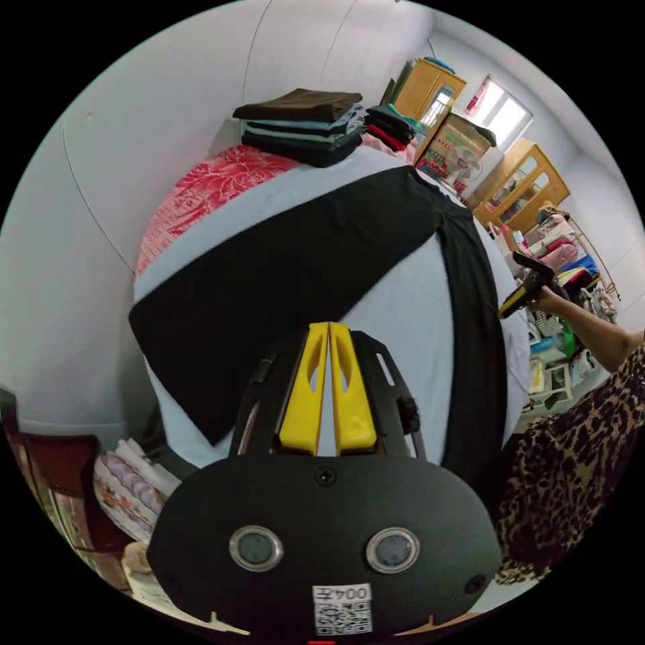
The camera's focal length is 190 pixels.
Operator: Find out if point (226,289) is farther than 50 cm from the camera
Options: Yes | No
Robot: No
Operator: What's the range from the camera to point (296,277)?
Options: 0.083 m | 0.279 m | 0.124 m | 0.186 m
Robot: 0.279 m
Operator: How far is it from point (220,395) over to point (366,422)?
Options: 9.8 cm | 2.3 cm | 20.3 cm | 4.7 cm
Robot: 20.3 cm
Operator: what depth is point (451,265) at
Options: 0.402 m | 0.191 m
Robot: 0.402 m
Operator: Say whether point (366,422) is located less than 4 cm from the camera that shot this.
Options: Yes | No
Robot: No
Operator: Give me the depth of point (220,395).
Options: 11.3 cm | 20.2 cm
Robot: 20.2 cm
